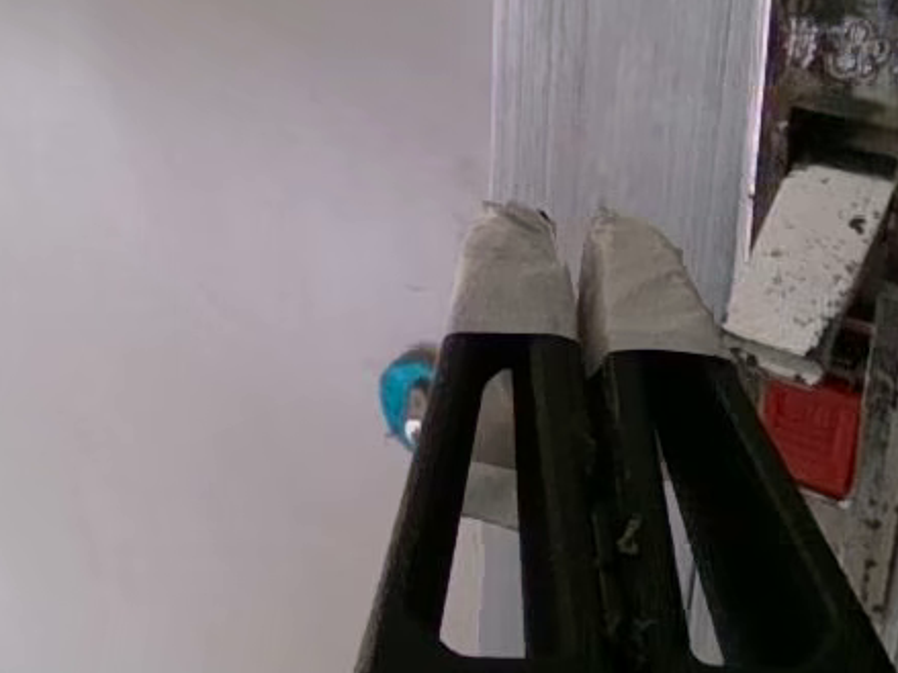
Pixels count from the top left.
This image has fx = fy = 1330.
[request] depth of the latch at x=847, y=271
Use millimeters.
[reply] Roughly 173 millimeters from the viewpoint.
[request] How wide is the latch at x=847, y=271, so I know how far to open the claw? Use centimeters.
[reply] Something like 1.4 centimeters.
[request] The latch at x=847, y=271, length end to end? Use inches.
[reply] My estimate is 1.1 inches.
